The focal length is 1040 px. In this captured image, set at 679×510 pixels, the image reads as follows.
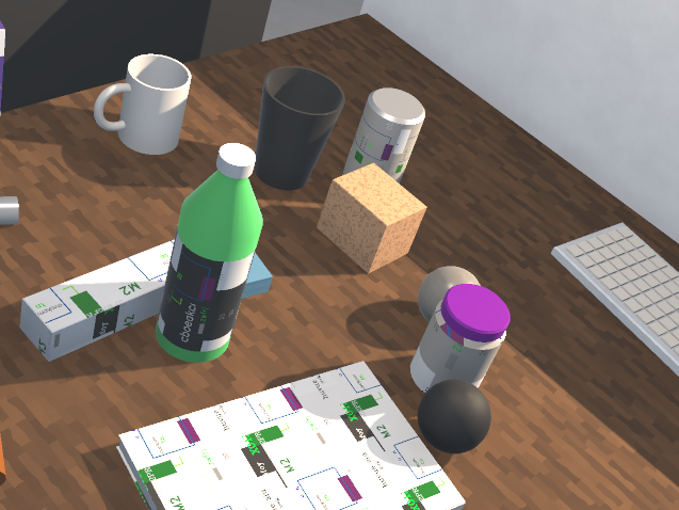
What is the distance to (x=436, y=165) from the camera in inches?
50.60

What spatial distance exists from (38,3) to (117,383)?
2.134 ft

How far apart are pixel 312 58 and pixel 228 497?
0.73 m

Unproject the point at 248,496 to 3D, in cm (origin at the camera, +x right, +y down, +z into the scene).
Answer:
(-7.3, 19.5, 83.8)

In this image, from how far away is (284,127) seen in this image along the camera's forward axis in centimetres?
110.3

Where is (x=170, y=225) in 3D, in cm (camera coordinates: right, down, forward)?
(-17.5, -3.0, 107.6)

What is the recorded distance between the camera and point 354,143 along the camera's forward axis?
45.87 inches

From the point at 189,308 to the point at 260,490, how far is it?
0.17 metres

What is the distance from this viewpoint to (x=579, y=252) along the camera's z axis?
1202 mm

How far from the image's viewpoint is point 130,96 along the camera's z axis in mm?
1115

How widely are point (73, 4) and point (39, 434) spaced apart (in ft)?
2.40

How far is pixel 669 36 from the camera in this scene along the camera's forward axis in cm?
121.6

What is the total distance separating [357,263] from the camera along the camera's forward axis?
1107 millimetres

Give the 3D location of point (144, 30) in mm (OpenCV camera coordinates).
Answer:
(-285, -328, 1521)

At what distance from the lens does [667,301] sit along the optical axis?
3.864 feet

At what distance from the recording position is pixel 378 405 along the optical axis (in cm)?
94.6
